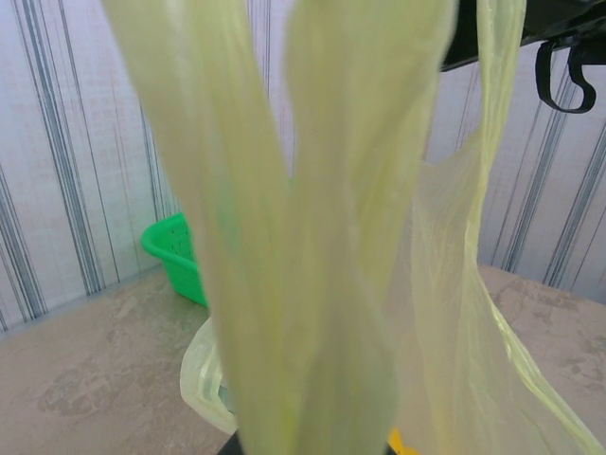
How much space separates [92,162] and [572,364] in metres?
0.71

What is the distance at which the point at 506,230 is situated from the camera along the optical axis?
2.335 feet

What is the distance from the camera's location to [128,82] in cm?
54.0

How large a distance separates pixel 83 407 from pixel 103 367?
5.5cm

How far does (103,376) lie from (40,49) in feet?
1.33

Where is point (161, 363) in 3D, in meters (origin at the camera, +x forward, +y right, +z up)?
(0.445, -0.167, -0.168)

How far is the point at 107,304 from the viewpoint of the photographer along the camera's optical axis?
1.773 feet

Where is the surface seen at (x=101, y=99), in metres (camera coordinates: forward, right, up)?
(0.523, -0.282, 0.180)

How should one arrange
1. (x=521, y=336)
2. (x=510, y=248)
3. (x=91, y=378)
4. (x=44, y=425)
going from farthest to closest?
(x=510, y=248) > (x=521, y=336) > (x=91, y=378) > (x=44, y=425)

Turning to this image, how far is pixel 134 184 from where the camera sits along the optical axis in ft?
1.96

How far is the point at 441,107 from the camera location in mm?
724

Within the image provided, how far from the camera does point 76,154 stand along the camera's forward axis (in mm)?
518

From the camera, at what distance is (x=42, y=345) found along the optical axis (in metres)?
0.46

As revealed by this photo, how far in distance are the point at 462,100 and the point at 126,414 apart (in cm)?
72.7

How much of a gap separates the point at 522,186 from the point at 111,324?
0.72 metres

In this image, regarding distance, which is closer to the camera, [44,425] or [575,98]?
[44,425]

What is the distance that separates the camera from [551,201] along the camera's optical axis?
65.1 cm

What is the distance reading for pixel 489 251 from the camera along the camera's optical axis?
29.25 inches

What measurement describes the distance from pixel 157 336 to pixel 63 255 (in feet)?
0.66

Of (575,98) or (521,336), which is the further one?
(575,98)

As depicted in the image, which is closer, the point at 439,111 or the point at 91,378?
the point at 91,378

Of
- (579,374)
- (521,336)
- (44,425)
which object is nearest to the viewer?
(44,425)

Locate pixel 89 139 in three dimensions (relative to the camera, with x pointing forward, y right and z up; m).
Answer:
(0.525, -0.301, 0.122)
